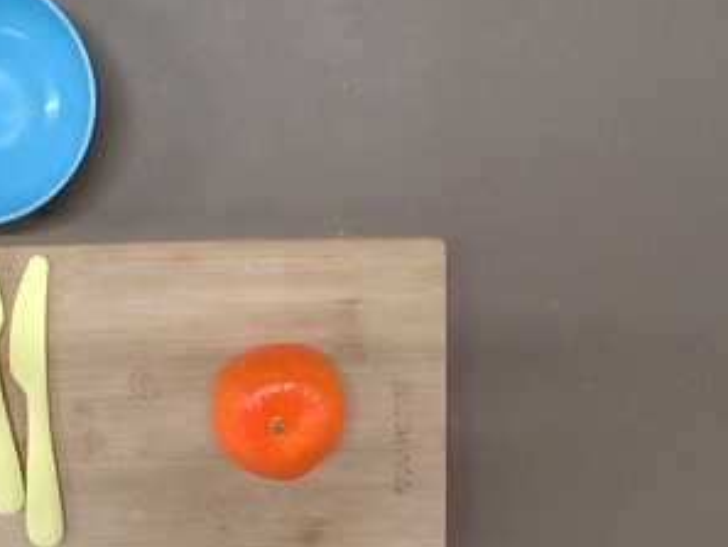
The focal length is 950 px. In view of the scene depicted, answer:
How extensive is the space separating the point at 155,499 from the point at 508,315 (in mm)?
238

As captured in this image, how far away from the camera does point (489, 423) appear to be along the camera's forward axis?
58.4 centimetres

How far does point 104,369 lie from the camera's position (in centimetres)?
54.6

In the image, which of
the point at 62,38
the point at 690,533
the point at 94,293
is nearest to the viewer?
the point at 62,38

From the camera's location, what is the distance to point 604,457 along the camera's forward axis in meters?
0.592

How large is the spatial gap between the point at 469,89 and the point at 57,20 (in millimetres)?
235

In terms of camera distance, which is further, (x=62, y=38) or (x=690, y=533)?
(x=690, y=533)

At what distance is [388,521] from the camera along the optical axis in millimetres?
570

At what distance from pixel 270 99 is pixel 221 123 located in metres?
0.032

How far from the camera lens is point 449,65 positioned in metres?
0.558

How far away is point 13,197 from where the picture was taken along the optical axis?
1.688 ft

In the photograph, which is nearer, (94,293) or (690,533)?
(94,293)

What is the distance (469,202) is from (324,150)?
3.57 inches

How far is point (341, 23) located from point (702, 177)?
0.232 m

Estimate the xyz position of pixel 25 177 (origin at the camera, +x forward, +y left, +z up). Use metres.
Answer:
(0.522, 0.191, 0.054)

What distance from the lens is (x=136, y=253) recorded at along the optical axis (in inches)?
21.27

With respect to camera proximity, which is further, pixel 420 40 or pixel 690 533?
pixel 690 533

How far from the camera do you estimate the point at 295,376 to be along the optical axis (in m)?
0.503

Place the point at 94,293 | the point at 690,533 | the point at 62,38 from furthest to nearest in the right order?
1. the point at 690,533
2. the point at 94,293
3. the point at 62,38

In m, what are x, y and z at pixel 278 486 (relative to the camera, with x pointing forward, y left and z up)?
(0.562, 0.052, -0.127)

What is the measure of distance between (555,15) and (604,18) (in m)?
0.029

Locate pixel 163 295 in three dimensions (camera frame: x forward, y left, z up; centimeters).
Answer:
(54.4, 11.7, -1.3)

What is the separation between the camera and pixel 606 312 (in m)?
0.583
